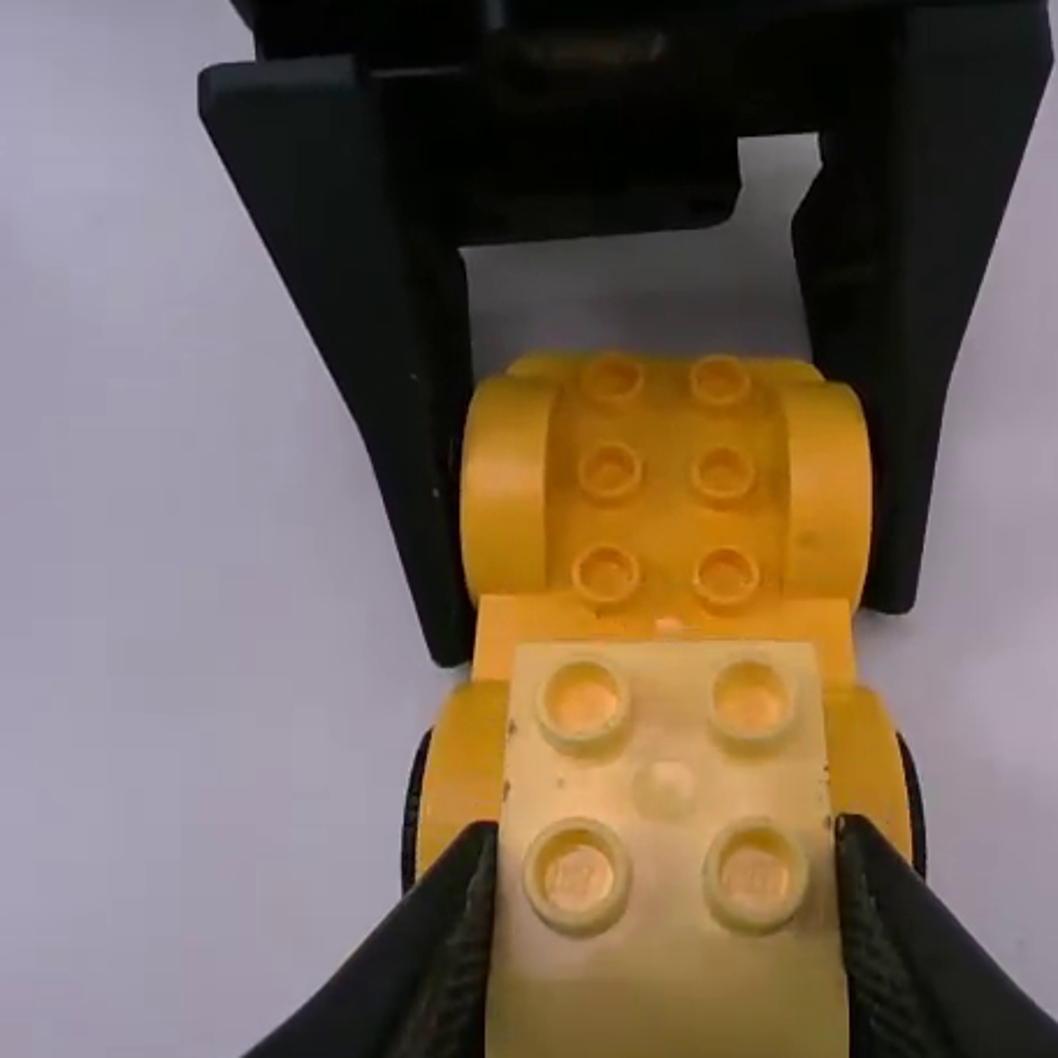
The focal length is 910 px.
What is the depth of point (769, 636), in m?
0.122
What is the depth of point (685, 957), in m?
0.081
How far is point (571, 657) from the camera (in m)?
0.092
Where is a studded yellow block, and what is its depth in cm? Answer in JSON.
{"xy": [667, 922], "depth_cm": 8.2}
